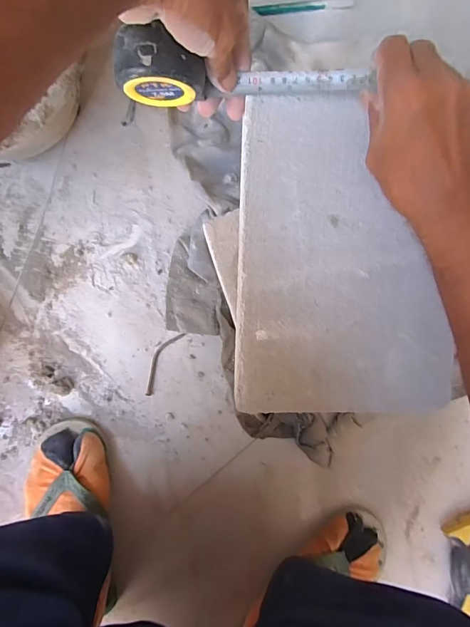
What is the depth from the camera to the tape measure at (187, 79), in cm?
32.6
